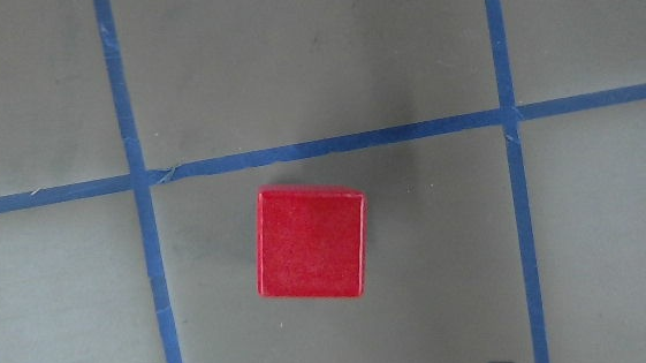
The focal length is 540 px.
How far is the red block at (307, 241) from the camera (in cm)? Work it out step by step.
Actual span ≈ 4.9 cm
Endpoints: (257, 241), (364, 241)
Apparent span = 364 - 257 = 107 px
Distance = focal length · actual span / apparent span = 540 · 4.9 / 107 = 24.7 cm
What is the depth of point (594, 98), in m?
0.334
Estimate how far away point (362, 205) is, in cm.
24.4
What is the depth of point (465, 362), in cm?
34.6
